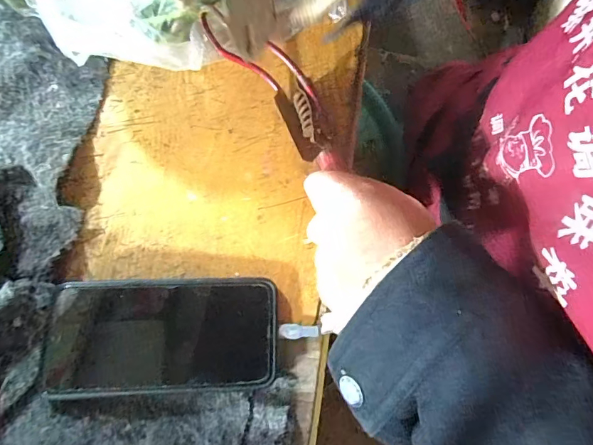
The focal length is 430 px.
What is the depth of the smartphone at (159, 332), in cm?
30.0
